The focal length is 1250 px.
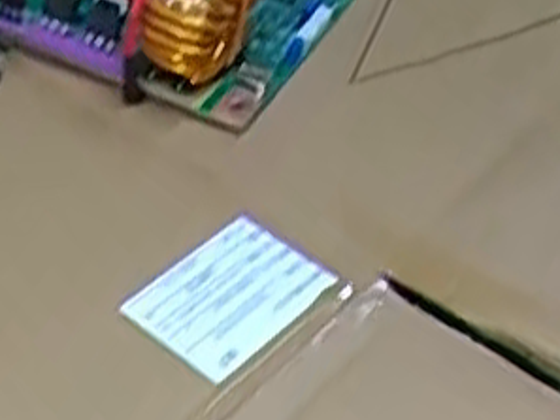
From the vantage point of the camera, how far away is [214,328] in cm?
45.3

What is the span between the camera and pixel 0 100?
53.3cm

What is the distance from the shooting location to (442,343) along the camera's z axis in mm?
461

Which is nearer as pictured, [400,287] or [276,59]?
[400,287]

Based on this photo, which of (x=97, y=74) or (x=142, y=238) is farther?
(x=97, y=74)

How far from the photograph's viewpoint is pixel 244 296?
18.40 inches

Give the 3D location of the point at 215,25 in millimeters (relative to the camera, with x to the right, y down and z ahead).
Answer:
(-26, -76, 509)

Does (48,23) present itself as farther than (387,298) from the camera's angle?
Yes

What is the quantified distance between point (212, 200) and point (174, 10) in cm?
7.9

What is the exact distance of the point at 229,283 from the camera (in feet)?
1.541

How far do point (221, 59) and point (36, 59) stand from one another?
3.35 inches

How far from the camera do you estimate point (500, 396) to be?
0.450 m

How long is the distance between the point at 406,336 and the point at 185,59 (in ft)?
0.510

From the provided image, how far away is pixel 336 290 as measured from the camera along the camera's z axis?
0.472 metres

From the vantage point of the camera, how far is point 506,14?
0.681 meters

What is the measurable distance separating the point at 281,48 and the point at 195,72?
4.6 centimetres

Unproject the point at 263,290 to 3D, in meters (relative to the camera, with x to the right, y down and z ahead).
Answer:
(-0.006, 0.030, 0.471)

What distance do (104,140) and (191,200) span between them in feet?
0.172

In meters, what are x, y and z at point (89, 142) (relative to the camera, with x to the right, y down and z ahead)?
(-0.080, -0.029, 0.524)

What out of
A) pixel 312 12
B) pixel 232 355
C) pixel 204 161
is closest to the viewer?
pixel 232 355

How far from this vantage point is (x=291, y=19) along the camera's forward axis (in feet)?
1.877

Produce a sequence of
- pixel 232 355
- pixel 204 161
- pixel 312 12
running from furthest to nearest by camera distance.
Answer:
pixel 312 12
pixel 204 161
pixel 232 355

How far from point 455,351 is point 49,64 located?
0.731ft
